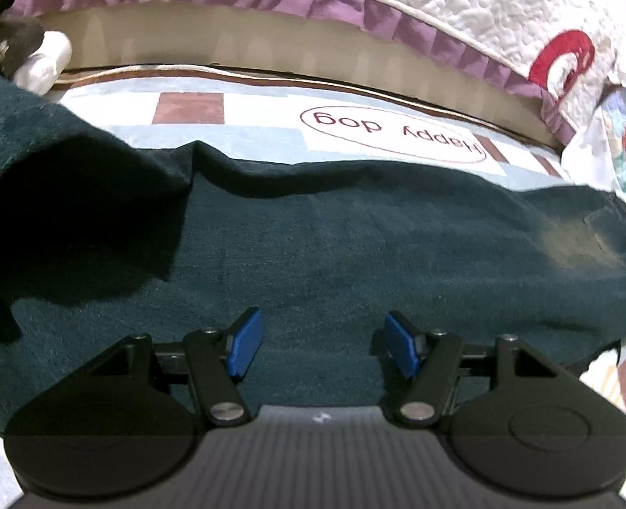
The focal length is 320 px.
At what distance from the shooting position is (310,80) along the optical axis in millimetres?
388

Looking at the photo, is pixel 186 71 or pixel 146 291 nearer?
pixel 146 291

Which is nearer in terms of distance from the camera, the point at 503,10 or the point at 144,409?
the point at 144,409

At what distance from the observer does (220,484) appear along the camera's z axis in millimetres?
42

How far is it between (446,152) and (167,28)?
1.258ft

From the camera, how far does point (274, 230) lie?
183mm

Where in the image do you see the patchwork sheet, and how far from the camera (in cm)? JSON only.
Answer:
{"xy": [185, 107], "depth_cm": 28.5}

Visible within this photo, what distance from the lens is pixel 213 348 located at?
0.099m

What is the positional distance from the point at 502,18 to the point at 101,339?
1.970ft

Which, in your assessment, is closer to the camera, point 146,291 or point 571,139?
point 146,291

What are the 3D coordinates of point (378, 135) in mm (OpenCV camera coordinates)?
(73, -132, 342)

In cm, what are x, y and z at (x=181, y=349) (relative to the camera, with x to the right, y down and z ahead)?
(-4.3, 3.1, 9.7)

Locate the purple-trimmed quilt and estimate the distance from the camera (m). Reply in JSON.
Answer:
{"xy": [447, 16], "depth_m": 0.339}

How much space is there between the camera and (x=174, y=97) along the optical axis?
29.3 centimetres

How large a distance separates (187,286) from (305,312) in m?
0.061

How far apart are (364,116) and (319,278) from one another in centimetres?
26.7

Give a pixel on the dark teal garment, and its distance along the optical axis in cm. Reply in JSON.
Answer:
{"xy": [360, 251], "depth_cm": 18.6}

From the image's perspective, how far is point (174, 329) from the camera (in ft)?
0.459

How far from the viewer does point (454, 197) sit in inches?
9.28

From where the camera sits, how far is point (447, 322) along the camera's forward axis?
0.568 feet
